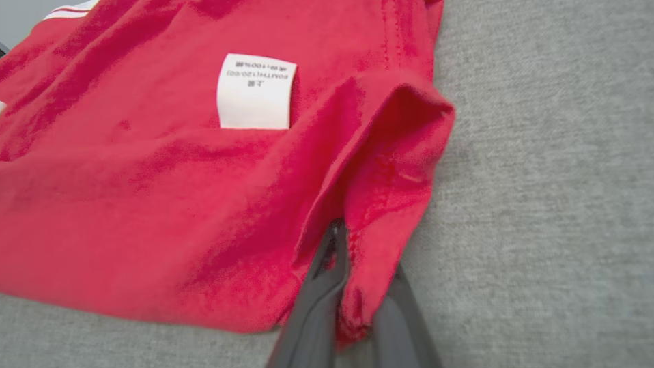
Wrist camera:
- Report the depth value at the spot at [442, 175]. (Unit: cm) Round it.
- About 9 centimetres.
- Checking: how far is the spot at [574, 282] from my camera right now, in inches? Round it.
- Close to 3 inches.
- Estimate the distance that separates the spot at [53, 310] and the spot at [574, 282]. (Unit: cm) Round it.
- It's about 18 centimetres.
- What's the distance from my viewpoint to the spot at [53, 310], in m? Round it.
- It's roughly 0.13 metres from the lens.
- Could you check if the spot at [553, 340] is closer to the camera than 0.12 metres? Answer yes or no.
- Yes.
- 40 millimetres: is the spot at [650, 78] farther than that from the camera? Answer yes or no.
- Yes.
